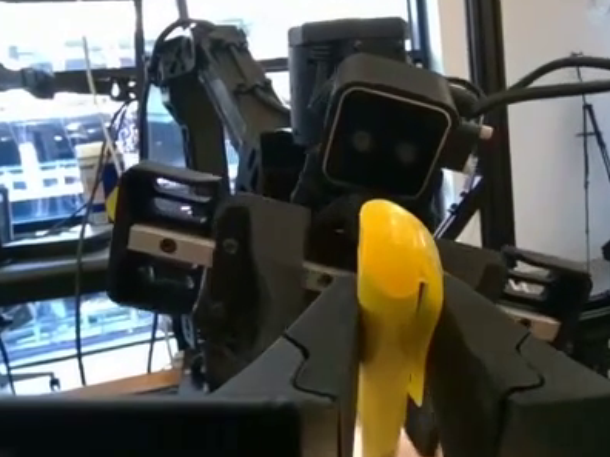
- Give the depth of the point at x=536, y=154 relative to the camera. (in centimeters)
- 332.1 cm.
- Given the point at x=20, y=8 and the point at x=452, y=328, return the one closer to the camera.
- The point at x=452, y=328.
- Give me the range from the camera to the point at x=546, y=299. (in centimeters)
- 19.6 cm.
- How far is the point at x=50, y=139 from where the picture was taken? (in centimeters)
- 282.7 cm.
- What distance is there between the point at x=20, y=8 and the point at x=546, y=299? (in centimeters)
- 313.7 cm.
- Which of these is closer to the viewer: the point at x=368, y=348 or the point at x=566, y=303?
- The point at x=368, y=348.
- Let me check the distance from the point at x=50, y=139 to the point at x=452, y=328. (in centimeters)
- 313.0 cm.
